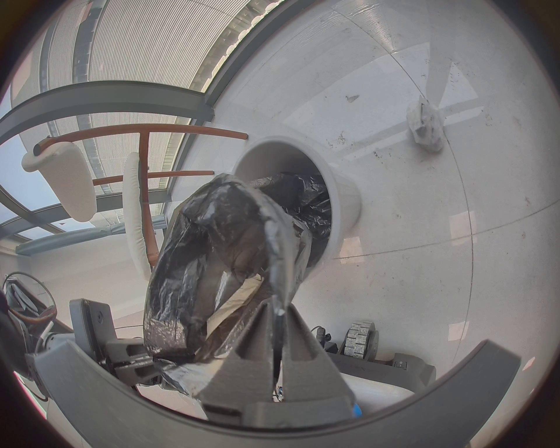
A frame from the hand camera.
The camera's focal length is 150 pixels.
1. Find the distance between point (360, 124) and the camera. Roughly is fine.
30 cm
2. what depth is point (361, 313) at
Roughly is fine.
38 cm
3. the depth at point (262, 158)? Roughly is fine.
24 cm
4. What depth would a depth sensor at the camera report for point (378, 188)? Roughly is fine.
32 cm
